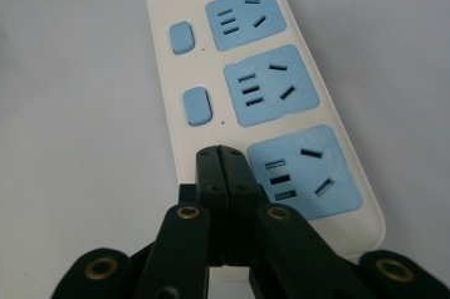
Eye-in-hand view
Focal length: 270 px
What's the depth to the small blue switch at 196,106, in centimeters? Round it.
~12 centimeters
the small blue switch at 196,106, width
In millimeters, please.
~11 millimeters
